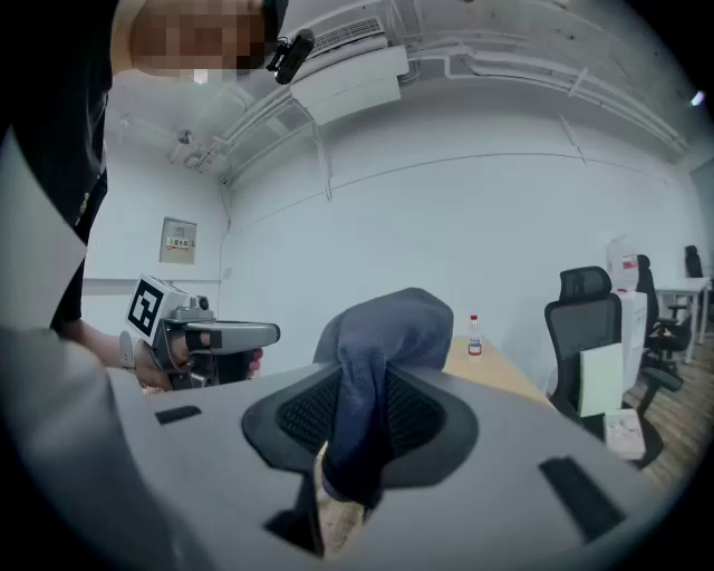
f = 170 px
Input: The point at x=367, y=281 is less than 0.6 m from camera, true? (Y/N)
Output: N
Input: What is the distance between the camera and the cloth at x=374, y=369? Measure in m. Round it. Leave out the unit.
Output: 0.10
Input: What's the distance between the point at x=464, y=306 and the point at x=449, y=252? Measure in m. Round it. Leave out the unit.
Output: 0.39
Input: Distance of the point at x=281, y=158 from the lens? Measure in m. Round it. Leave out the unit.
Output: 1.86
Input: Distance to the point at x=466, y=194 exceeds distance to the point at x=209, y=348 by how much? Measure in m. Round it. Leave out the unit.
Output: 0.92
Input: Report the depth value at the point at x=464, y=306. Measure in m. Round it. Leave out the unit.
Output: 1.04
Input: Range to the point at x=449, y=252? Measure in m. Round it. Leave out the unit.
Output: 1.10
